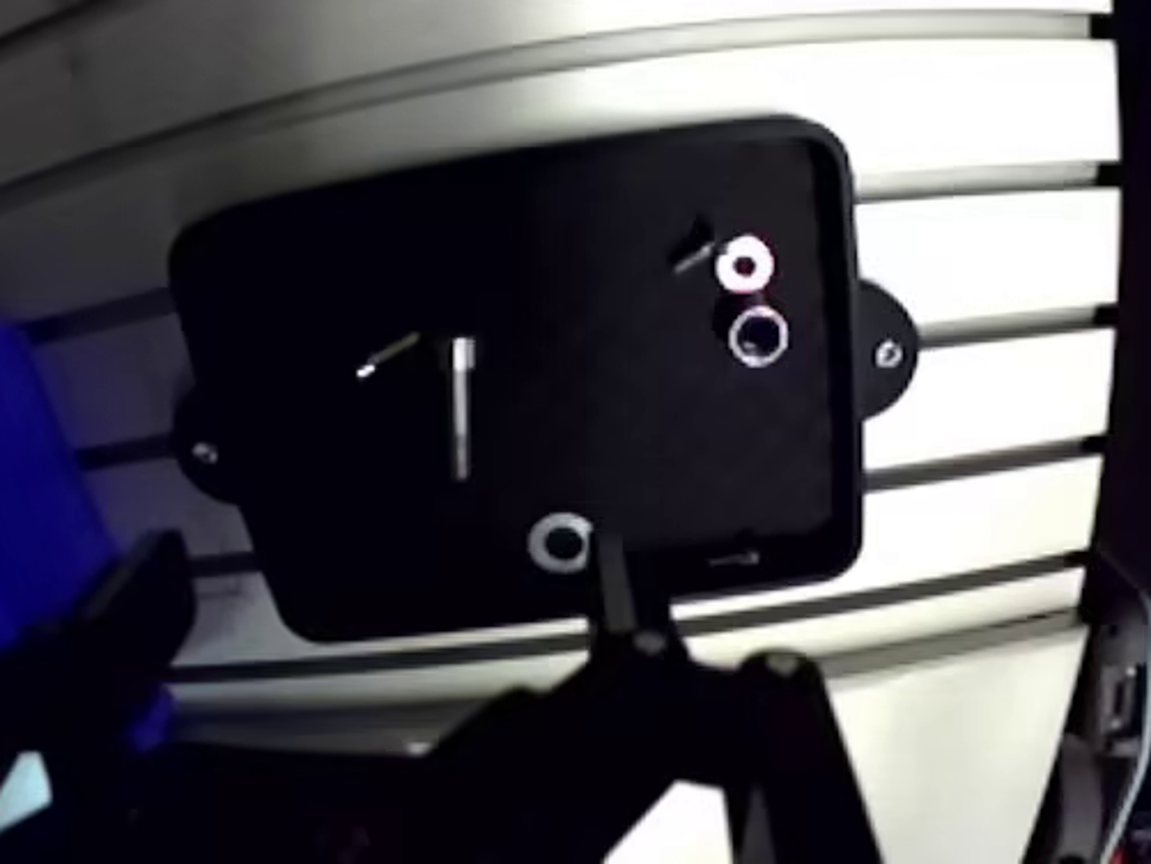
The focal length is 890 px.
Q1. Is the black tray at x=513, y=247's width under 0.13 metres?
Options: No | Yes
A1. No

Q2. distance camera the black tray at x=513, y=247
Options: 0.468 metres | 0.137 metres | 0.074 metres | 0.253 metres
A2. 0.253 metres

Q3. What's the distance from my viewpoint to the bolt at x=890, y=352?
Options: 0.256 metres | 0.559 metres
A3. 0.256 metres

